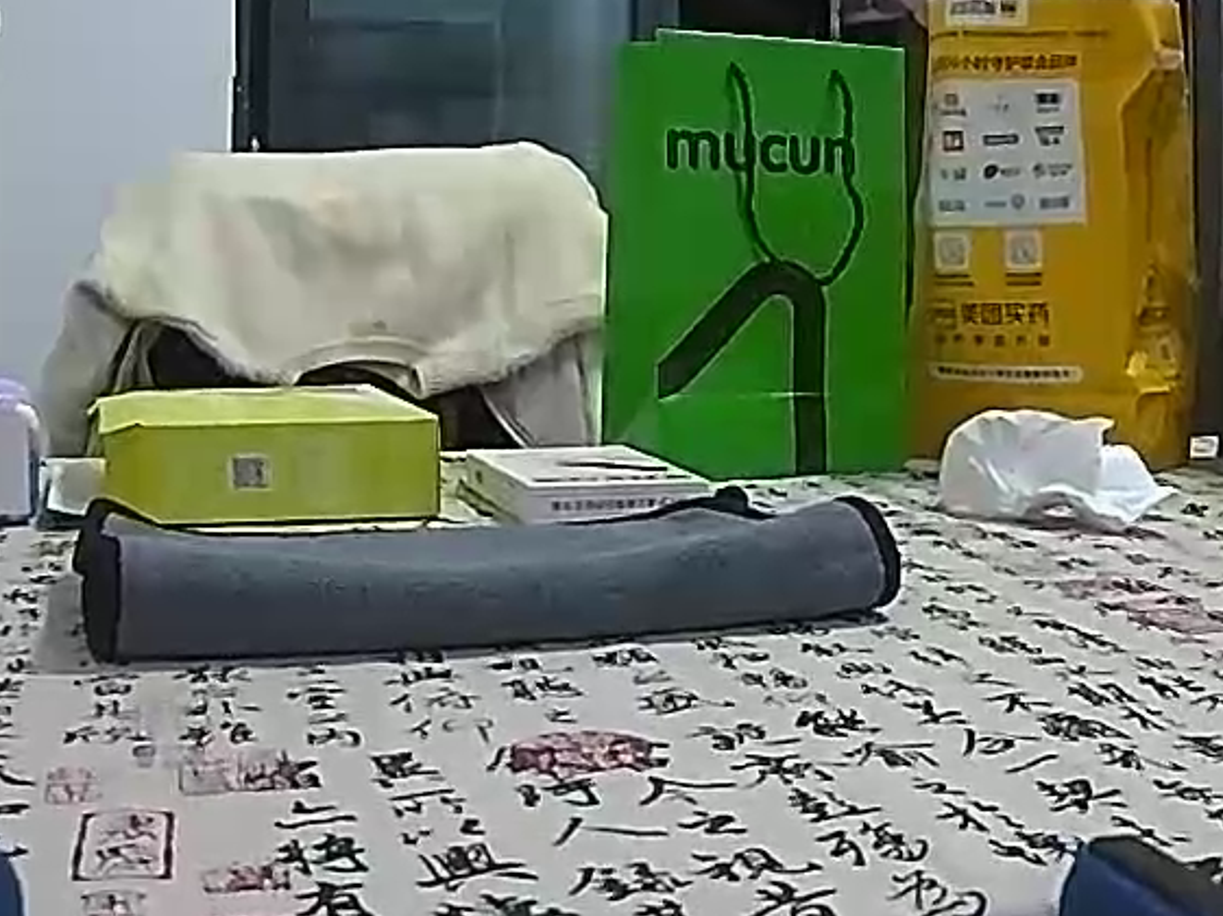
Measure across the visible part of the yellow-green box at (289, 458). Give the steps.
Real span ~ 17.2 cm
Opposite edges: (94, 458), (439, 458)
Apparent span = 439 - 94 = 345 px
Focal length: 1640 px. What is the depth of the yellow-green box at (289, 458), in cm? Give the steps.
Depth = focal length * real span / apparent span = 1640 * 17.2 / 345 = 81.8 cm
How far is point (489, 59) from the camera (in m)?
2.490
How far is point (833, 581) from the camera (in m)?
0.590
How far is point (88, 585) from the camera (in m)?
0.543
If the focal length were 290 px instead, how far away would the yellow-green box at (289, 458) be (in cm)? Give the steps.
Depth = focal length * real span / apparent span = 290 * 17.2 / 345 = 14.5 cm
